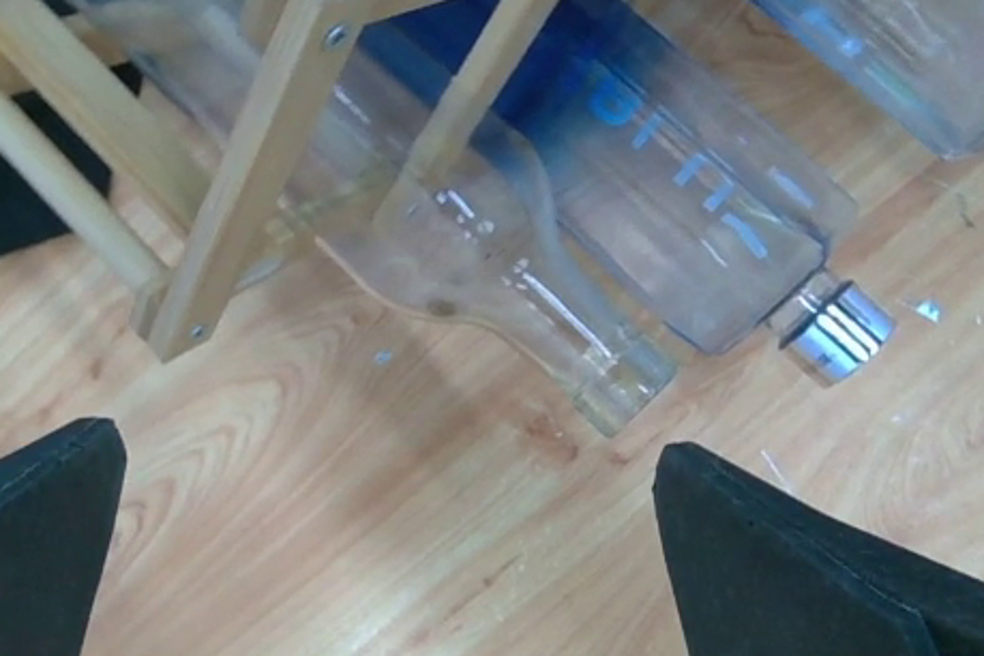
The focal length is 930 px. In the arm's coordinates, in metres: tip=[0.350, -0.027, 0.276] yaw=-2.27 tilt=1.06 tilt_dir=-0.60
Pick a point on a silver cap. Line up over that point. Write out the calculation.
Silver cap: pixel (837, 337)
Spot straight below the gripper: (493, 488)
Error right in the picture ≈ 0.121 m
Error up in the picture ≈ 0.051 m
Picture right, in the arm's axes = (cos(yaw), sin(yaw)) = (cos(-2.27), sin(-2.27)) = (-0.644, -0.765)
Picture up, in the arm's axes = (-sin(yaw), cos(yaw)) = (0.765, -0.644)
Move = error right · picture right + error up · picture up = 0.121 · (-0.644, -0.765) + 0.051 · (0.765, -0.644) = (-0.039, -0.125) m
Goal = tip + move = (0.350, -0.027) + (-0.039, -0.125) = (0.311, -0.152) m
Length of the move = √((-0.039)² + (-0.125)²) = 0.131 m
Lined up already (within 0.02 m)? 0.131 ≥ 0.02, so no
